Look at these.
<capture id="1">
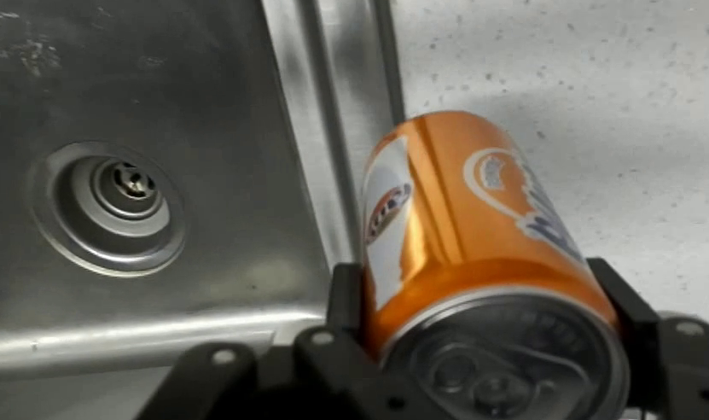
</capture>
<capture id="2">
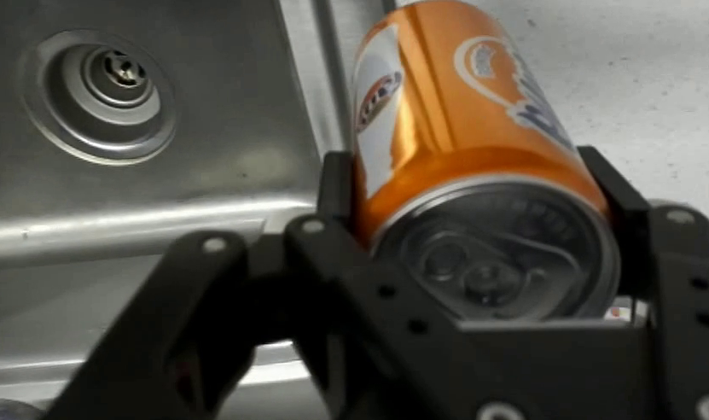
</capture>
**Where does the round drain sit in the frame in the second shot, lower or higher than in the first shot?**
Higher.

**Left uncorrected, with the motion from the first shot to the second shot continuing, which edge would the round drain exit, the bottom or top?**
Top.

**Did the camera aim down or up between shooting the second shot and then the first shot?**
Up.

